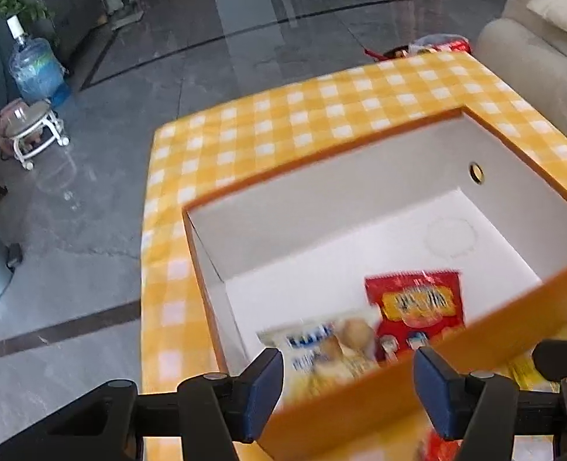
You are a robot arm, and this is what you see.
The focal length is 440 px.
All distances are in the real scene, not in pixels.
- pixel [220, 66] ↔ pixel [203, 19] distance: 88 cm.
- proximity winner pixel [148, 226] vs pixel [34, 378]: Pixel [148, 226].
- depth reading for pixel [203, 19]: 250 cm.
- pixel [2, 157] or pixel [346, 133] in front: Pixel [346, 133].
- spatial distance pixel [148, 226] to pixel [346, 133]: 29 cm.
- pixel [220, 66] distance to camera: 188 cm.
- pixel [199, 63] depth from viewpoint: 197 cm.
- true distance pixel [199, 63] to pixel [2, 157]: 110 cm.
